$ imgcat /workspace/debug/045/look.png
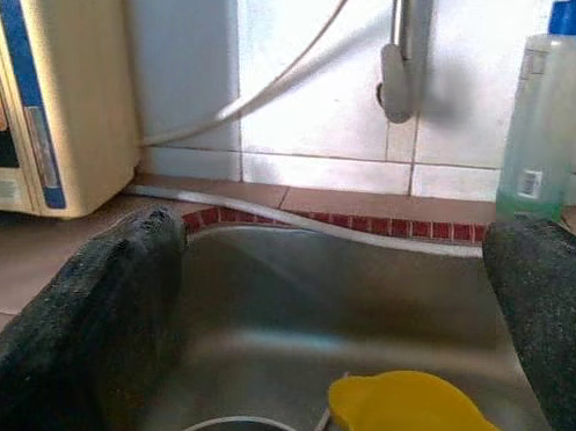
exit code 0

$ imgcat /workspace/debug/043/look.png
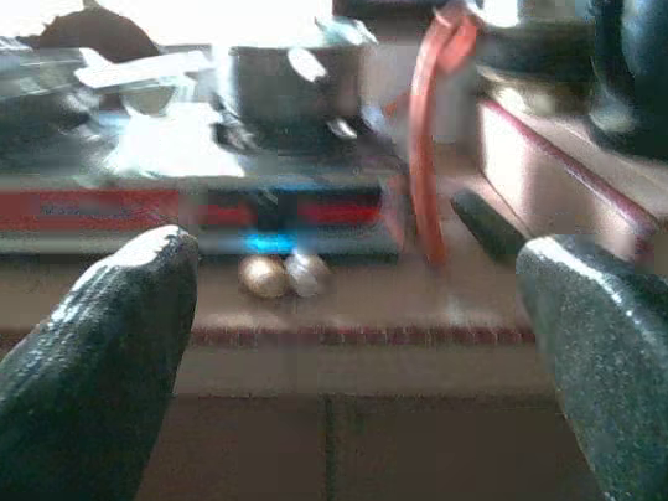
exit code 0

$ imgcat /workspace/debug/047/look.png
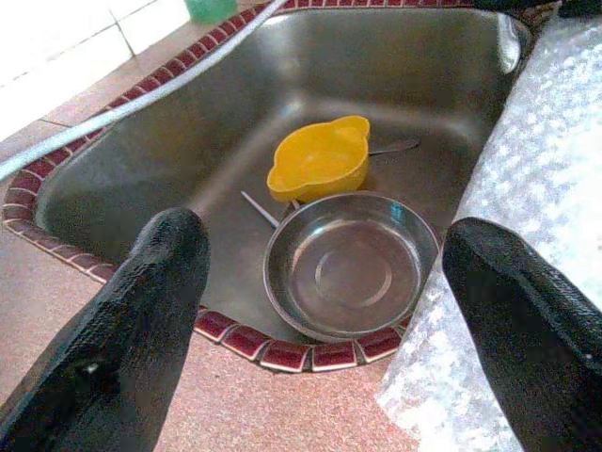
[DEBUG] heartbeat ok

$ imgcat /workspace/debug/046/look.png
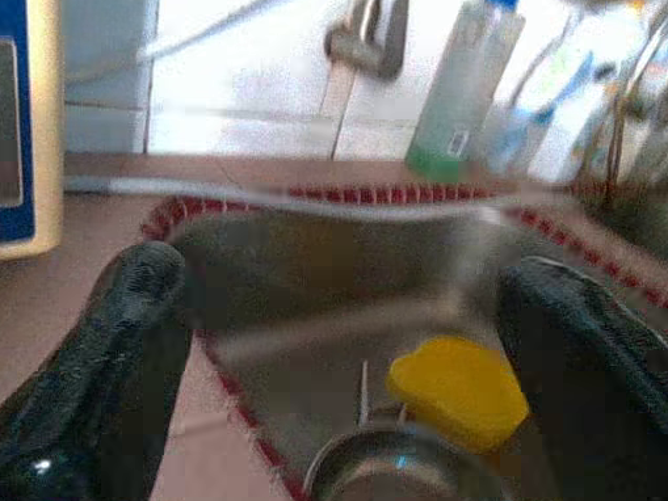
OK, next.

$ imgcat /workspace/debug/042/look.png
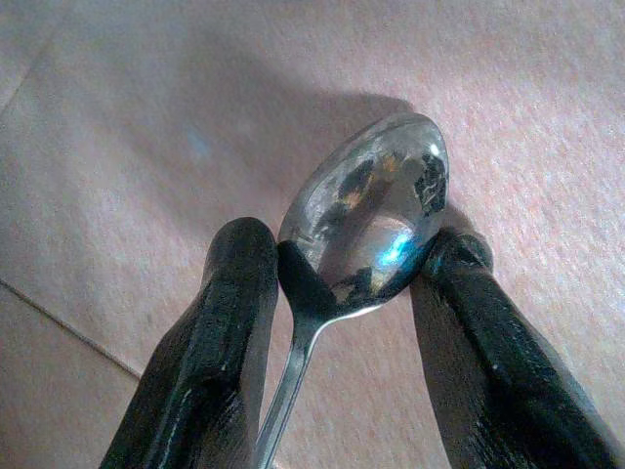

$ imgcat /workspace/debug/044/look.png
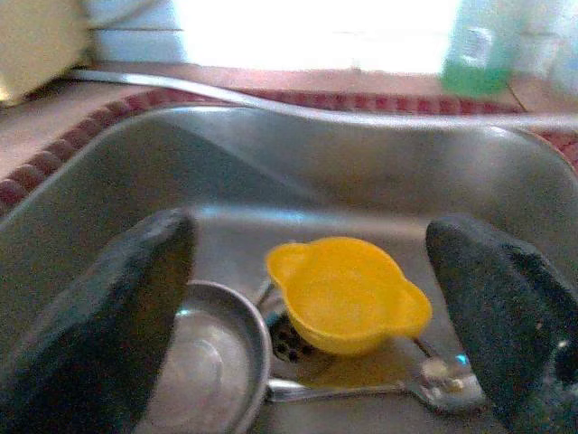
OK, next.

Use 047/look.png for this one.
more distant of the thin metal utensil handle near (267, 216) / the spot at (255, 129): The spot at (255, 129).
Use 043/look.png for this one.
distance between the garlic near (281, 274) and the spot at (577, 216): 0.29 m.
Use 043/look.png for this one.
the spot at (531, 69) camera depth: 0.66 m.
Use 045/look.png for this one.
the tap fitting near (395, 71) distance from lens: 0.38 m.
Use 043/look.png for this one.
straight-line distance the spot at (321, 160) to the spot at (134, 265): 0.49 m.
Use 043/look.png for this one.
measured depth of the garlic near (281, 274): 0.48 m.
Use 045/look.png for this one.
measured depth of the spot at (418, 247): 0.42 m.
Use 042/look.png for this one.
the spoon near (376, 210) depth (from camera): 0.11 m.
